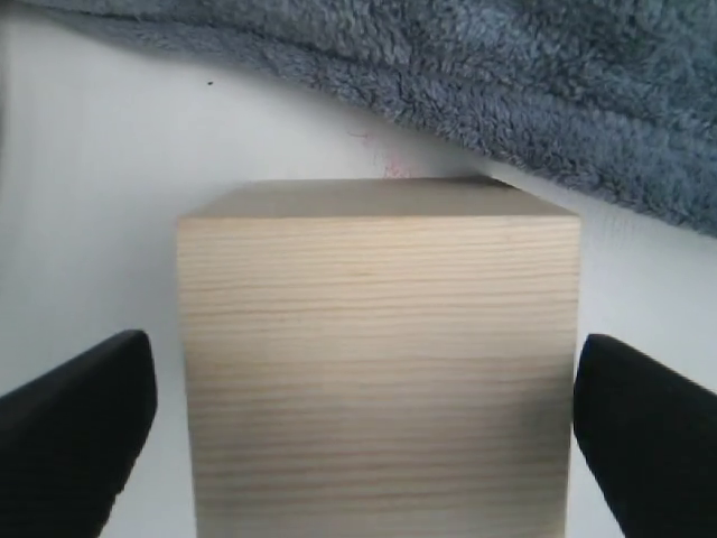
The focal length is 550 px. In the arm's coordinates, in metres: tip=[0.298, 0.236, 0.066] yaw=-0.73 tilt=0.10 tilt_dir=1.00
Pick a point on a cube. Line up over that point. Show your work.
Cube: at (379, 360)
Going straight down, the gripper lands at: (365, 402)
Offset right in the image ~ 0.002 m
Offset up in the image ~ 0.014 m
Image right, in the arm's axes = (cos(yaw), sin(yaw)) = (cos(-0.73), sin(-0.73)) = (0.745, -0.667)
Image up, in the arm's axes = (-sin(yaw), cos(yaw)) = (0.667, 0.745)
Move = offset right * image right + offset up * image up = 0.002 * (0.745, -0.667) + 0.014 * (0.667, 0.745) = (0.011, 0.009) m
Goal = tip + move = (0.298, 0.236) + (0.011, 0.009) = (0.309, 0.245) m
Distance to move = sqrt(0.011**2 + 0.009**2) = 0.014 m
Lined up before moving (within 0.02 m)? 0.014 < 0.02, so yes
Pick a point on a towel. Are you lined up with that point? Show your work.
Towel: at (505, 80)
Going straight down, the gripper lands at: (365, 402)
Offset right in the image ~ 0.034 m
Offset up in the image ~ 0.069 m
Image right, in the arm's axes = (cos(yaw), sin(yaw)) = (cos(-0.73), sin(-0.73)) = (0.745, -0.667)
Image up, in the arm's axes = (-sin(yaw), cos(yaw)) = (0.667, 0.745)
Move = offset right * image right + offset up * image up = 0.034 * (0.745, -0.667) + 0.069 * (0.667, 0.745) = (0.071, 0.029) m
Goal = tip + move = (0.298, 0.236) + (0.071, 0.029) = (0.369, 0.265) m
Distance to move = sqrt(0.071**2 + 0.029**2) = 0.077 m
Lined up (within 0.02 m)? 0.077 >= 0.02, so no
